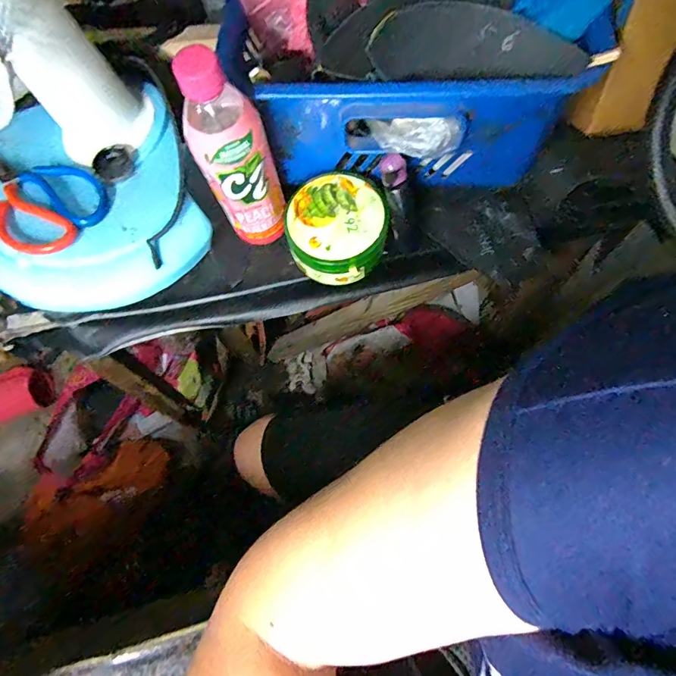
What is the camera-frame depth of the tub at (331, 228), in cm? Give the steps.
Opposite edges: (336, 172), (336, 286)
True size across the view ≈ 11.7 cm
Size in pixels = 286 - 172 = 114 px
Focal length ≈ 420 px
Distance from the camera = focal length * true size / size in pixels = 420 * 11.7 / 114 = 43.1 cm
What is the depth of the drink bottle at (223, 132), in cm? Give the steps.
Opposite edges: (190, 44), (267, 244)
True size across the view ≈ 18.9 cm
Size in pixels = sqrt((267 - 190)^2 + (244 - 44)^2) = 214 px
Distance from the camera = focal length * true size / size in pixels = 420 * 18.9 / 214 = 37.1 cm
